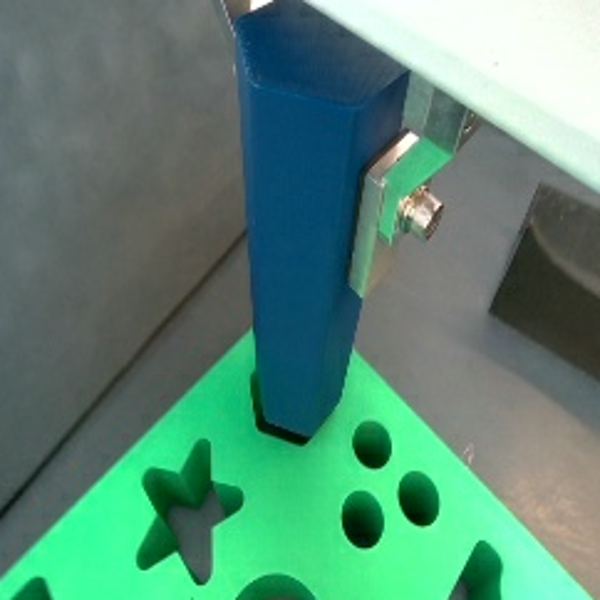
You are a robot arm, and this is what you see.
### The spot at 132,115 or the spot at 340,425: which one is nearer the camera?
the spot at 340,425

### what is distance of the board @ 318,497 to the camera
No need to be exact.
8 inches

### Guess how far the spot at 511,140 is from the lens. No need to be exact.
17 inches

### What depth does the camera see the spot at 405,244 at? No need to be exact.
14 inches

